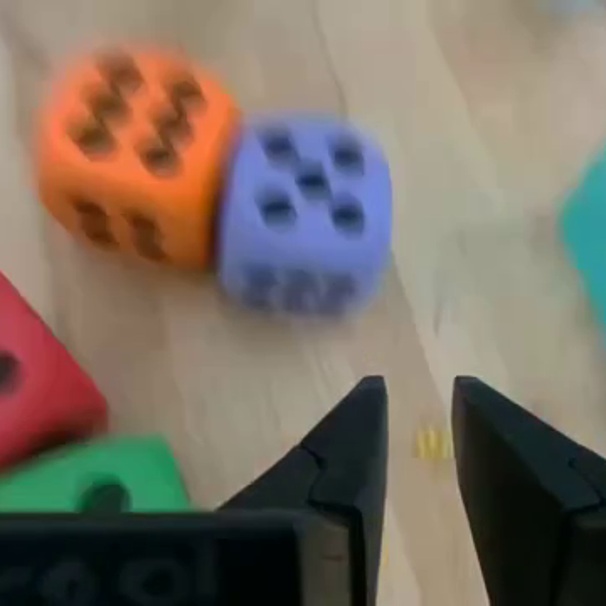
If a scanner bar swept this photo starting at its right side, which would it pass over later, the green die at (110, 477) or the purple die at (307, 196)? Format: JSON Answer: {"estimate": "the green die"}
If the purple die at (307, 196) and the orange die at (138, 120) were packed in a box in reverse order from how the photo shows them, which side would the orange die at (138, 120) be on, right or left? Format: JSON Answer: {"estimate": "right"}
